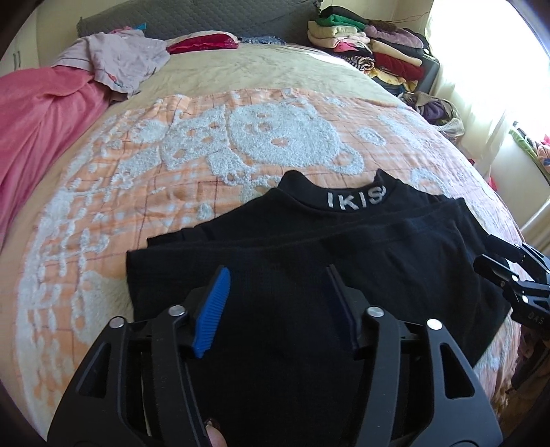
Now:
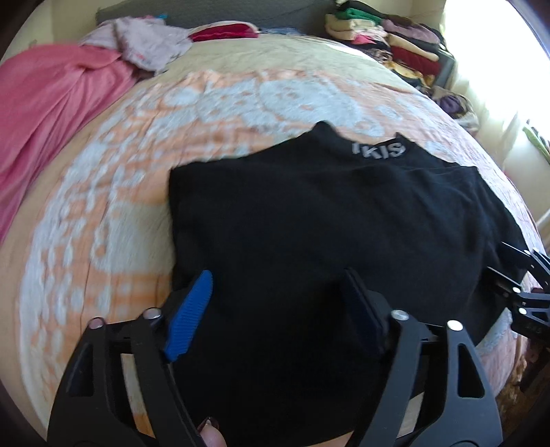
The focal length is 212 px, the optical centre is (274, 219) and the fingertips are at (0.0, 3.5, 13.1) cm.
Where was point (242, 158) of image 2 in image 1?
[204, 227]
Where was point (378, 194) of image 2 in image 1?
[352, 266]
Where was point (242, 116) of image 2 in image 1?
[208, 159]
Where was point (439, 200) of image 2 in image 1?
[419, 255]
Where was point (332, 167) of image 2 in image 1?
[302, 233]
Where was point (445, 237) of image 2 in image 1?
[424, 305]
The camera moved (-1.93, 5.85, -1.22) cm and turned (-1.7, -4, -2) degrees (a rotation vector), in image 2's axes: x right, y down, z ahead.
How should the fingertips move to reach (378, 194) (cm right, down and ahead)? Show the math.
In image 1: (352, 266)
Lens distortion: too large to triangulate
Depth by eye ≈ 16.7 cm
Right of the camera ≈ 9.0 cm
Down from the camera ≈ -2.2 cm
From the fingertips = (right, down, depth) - fingertips = (9.0, -2.2, 16.7) - (0.0, 3.5, 13.1) = (9.0, -5.7, 3.6) cm
Would closing now pinch that exact spot? no
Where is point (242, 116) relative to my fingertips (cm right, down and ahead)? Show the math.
In image 1: (208, 159)
Lens distortion: too large to triangulate
Depth by eye ≈ 27.4 cm
Right of the camera ≈ -4.6 cm
Down from the camera ≈ -14.6 cm
From the fingertips = (right, down, depth) - fingertips = (-4.6, -14.6, 27.4) - (0.0, 3.5, 13.1) = (-4.6, -18.1, 14.3) cm
Would closing now pinch that exact spot? no
